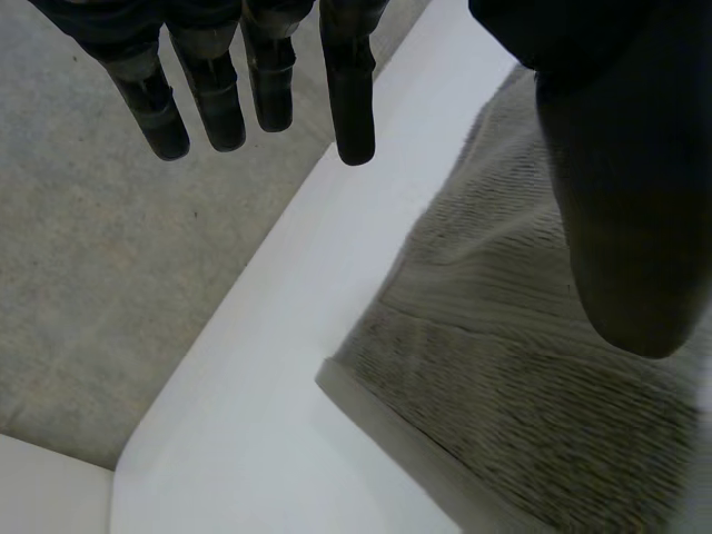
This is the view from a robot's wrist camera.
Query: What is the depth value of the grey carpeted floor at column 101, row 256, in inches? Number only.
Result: 22.1
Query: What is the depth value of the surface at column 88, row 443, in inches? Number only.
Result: 23.1
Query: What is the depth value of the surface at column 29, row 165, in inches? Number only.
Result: 20.2
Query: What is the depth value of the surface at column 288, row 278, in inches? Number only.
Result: 19.1
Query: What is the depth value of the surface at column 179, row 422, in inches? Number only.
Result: 19.2
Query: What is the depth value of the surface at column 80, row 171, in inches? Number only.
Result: 21.1
